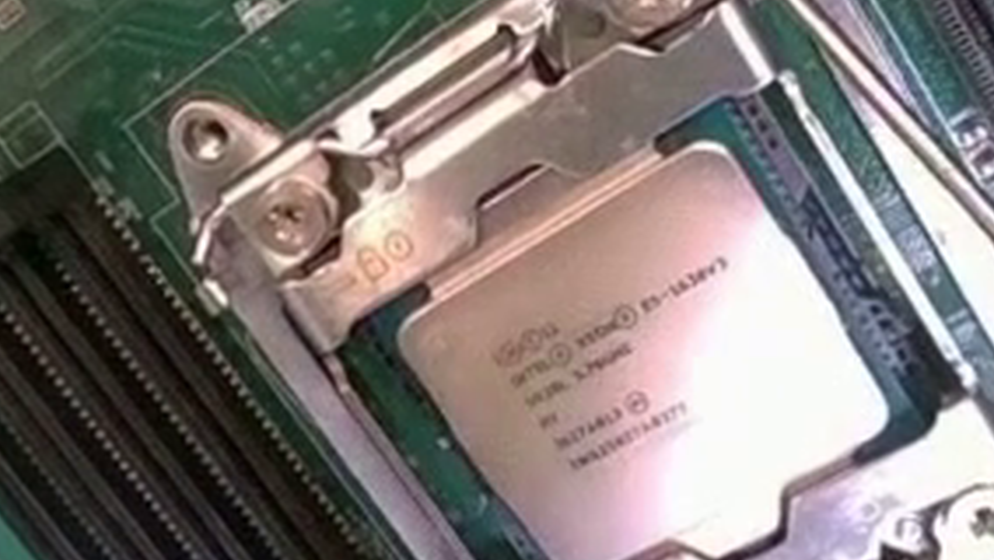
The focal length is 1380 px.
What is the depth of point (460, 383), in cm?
15.7
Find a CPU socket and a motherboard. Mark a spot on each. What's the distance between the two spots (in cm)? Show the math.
CPU socket: pixel (680, 376), depth ≈ 15.1 cm
Motherboard: pixel (253, 5), depth ≈ 15.4 cm
Offset in the image plane ≈ 6.3 cm
Depth offset = 15.4 - 15.1 = 0.3 cm
Total distance = sqrt(offset in the image plane^2 + depth offset^2) = sqrt(6.3^2 + 0.3^2) = 6.3 cm
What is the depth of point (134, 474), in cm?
17.8
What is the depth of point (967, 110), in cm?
13.9
